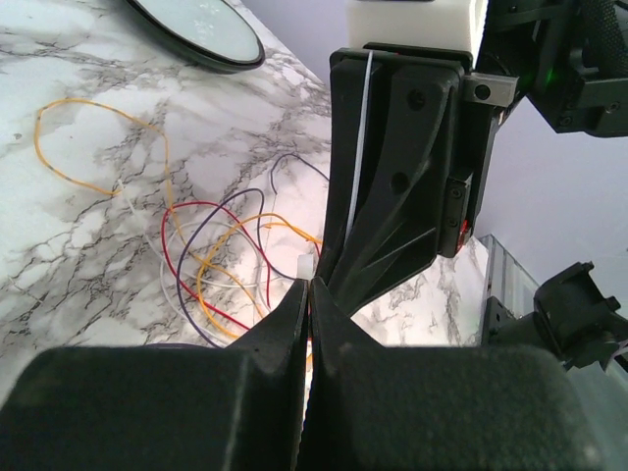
What distance is the point at column 274, row 51 from the camera at? [centimeters] No need to be exact. Answer: Close to 63 centimetres.
From where this photo was taken, how far away is the point at column 161, row 129? [centimeters] No need to be exact. Answer: That's 35 centimetres.
Work out how far the point at column 45, row 132 is from the point at column 274, row 51. [centimeters] No need to be exact. Answer: About 44 centimetres.
As seen in the photo, which lies farther from the camera: the point at column 260, row 150 or the point at column 466, row 87? Answer: The point at column 260, row 150 is further away.
does the point at column 150, row 226 exceed 20 centimetres in distance from the camera
Answer yes or no. Answer: yes
